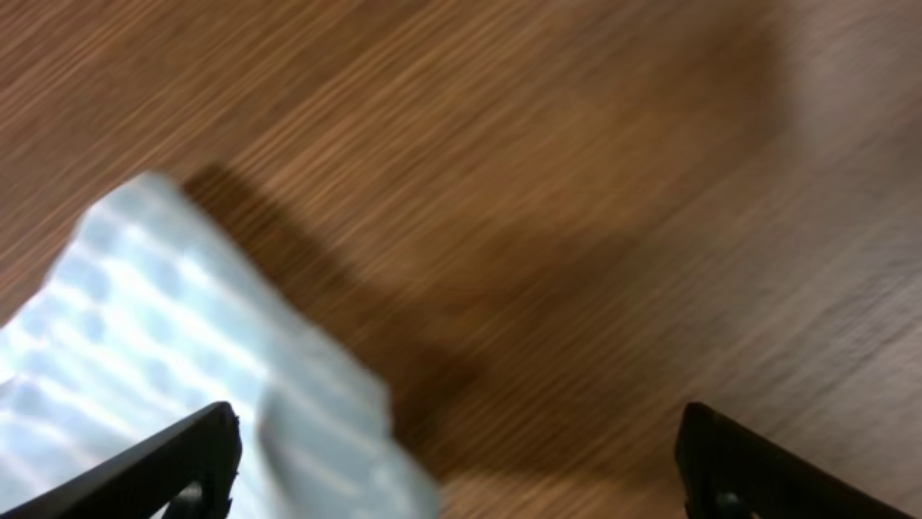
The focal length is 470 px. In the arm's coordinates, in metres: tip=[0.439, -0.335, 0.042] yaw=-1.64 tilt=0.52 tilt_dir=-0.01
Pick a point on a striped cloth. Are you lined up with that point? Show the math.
Striped cloth: pixel (154, 332)
Spot straight below the gripper: (464, 382)
Gap right in the image: about -0.096 m
Gap up in the image: about 0.013 m
Image right, in the arm's axes = (cos(yaw), sin(yaw)) = (cos(-1.64), sin(-1.64)) = (-0.069, -0.998)
Image up, in the arm's axes = (-sin(yaw), cos(yaw)) = (0.998, -0.069)
Move = gap right * image right + gap up * image up = -0.096 * (-0.069, -0.998) + 0.013 * (0.998, -0.069) = (0.020, 0.095) m
New position = tip + move = (0.439, -0.335) + (0.020, 0.095) = (0.459, -0.240) m
Length of the move = sqrt(0.020^2 + 0.095^2) = 0.097 m
Lined up (within 0.02 m)? 0.097 >= 0.02, so no
